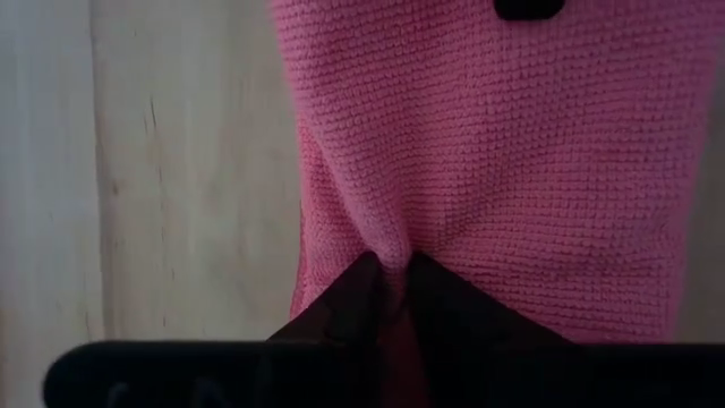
How far into the scene is the point at [693, 220], counting from the camera? A rough figure will do.
Answer:
I'd say 91 millimetres.
What's the camera's distance to the point at [84, 215]? A rough figure will do.
Answer:
I'd estimate 146 millimetres.
Depth of the point at [272, 128] from the viewer? A rough figure will do.
Answer:
Looks like 122 millimetres.
Am I right that the point at [139, 252] is closer to the camera than the point at [351, 133], or not? (yes/no)
Answer:
No
Depth to the point at [555, 167], please. A rough figure will do.
Answer:
I'd say 96 millimetres.
Guess how far the point at [549, 70] is from the lens. A rough figure will do.
Answer:
About 93 millimetres from the camera.
